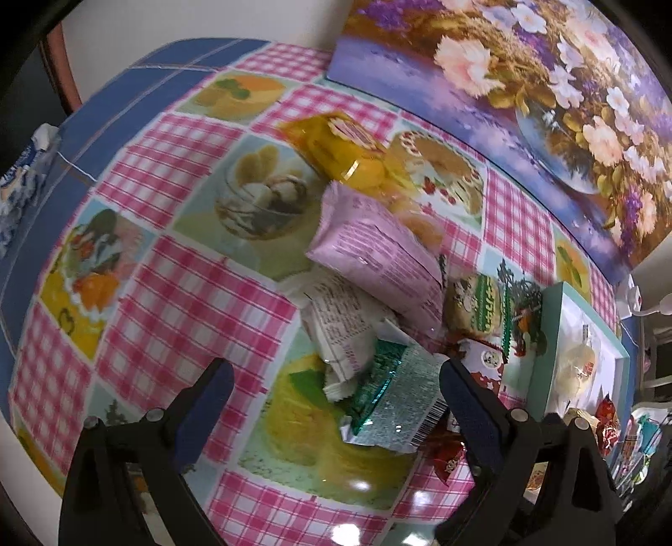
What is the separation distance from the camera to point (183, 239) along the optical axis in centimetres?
16.7

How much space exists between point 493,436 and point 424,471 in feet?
0.408

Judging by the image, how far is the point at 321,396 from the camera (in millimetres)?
154

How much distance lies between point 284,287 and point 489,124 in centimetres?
30.3

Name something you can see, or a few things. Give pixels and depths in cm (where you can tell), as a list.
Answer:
- flower painting (504, 84)
- yellow packet (336, 147): 16.1 cm
- blue-white crumpled wrapper (21, 167)
- pink packet (378, 251): 12.3 cm
- green-silver packet (390, 403): 12.2 cm
- white packet (345, 323): 15.1 cm

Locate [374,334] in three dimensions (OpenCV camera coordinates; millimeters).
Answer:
(24, 28, 152)

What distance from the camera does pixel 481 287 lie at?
0.174 meters

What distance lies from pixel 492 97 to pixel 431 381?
0.312 meters

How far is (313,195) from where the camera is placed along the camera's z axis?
0.641 ft

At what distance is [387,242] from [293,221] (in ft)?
0.286

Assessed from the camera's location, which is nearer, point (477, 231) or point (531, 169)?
point (477, 231)

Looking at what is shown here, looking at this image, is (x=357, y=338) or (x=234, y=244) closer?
(x=357, y=338)

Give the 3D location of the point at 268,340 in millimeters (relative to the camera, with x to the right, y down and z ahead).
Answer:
(-42, 33, 159)

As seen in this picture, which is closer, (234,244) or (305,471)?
(305,471)

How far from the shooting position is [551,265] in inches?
9.09

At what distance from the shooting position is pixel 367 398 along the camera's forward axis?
12.6 centimetres

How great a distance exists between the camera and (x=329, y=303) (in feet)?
0.502

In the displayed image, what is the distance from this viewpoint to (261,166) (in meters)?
0.196
